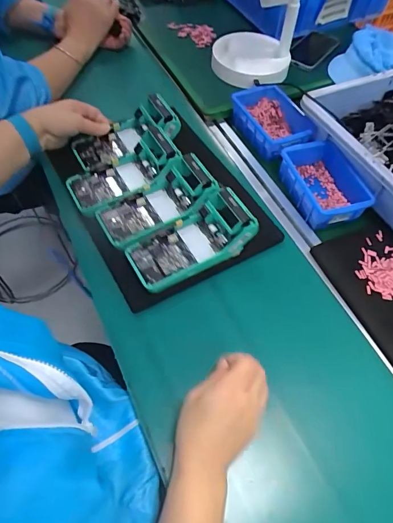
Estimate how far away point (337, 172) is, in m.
0.589
